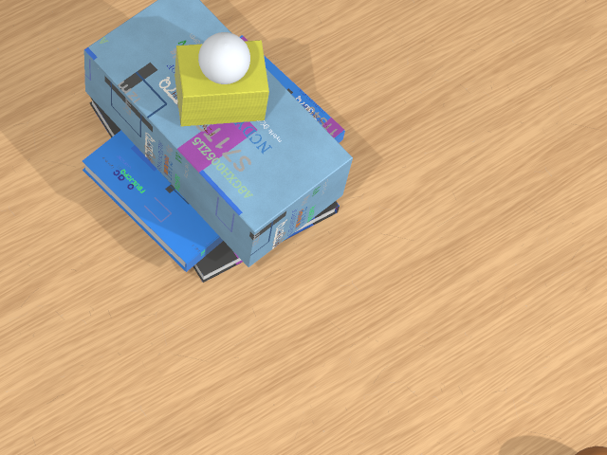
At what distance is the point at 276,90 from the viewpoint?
1.467m

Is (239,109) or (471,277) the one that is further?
(471,277)

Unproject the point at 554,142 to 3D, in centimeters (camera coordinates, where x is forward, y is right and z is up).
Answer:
(159.7, 23.8, 8.0)

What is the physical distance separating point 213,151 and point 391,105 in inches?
9.15

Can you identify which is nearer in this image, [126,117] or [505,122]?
[126,117]

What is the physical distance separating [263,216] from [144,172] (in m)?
0.146

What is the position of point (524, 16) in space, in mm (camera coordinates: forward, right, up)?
(1655, 217, 207)

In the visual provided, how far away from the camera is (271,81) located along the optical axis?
1.470 meters

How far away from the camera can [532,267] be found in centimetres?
153.8

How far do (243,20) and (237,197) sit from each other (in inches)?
10.51

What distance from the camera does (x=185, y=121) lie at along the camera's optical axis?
56.48 inches

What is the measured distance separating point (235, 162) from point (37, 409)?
27.0 cm

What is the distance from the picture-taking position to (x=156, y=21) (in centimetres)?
148.5

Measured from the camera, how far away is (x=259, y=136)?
1.446 m

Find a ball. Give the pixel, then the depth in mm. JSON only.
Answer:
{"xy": [224, 58], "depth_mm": 1369}

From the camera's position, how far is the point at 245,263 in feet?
4.828

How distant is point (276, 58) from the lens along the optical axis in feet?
5.270
